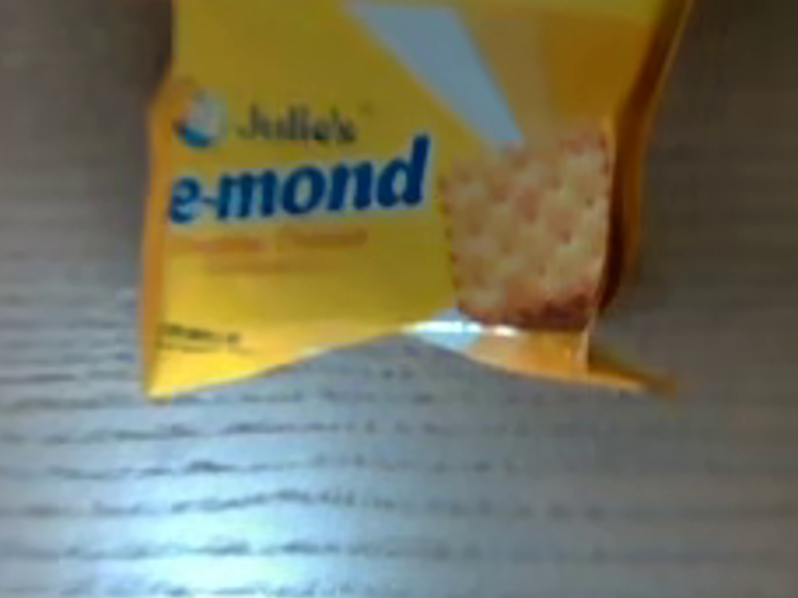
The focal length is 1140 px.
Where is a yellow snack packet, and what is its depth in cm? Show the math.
Pixel: (400, 117)
Edges: (152, 167), (638, 167)
Apparent size = 638 - 152 = 486 px
Physical size ≈ 5.9 cm
Distance from the camera = focal length · physical size / apparent size = 1140 · 5.9 / 486 = 13.8 cm
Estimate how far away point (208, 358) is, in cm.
14.4
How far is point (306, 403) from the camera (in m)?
0.169
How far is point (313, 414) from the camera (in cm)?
16.9
